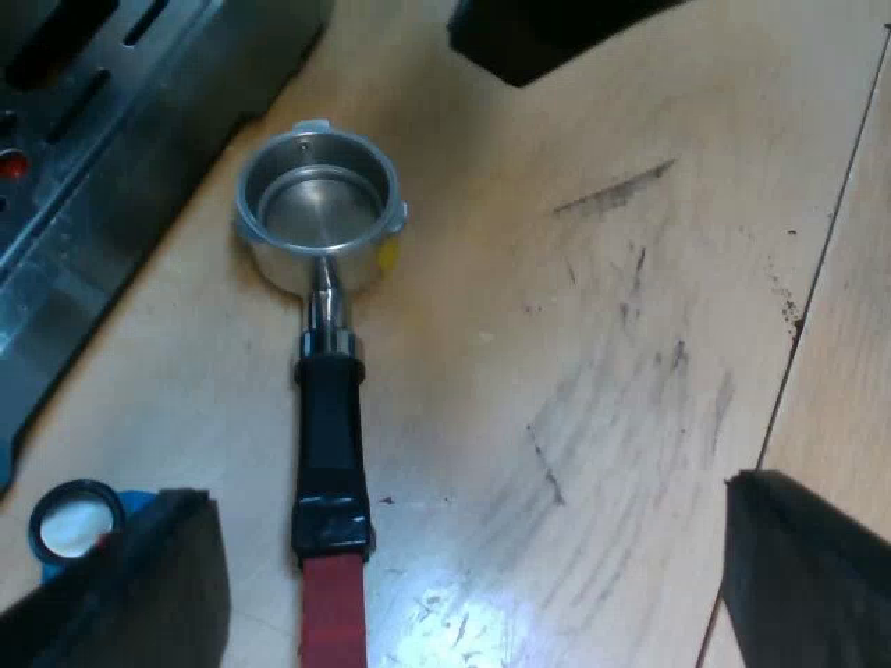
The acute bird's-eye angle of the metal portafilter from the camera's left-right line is 88°.
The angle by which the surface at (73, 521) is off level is 2°.
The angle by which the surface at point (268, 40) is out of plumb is 12°.
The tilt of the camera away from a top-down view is 27°.
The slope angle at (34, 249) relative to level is 17°.
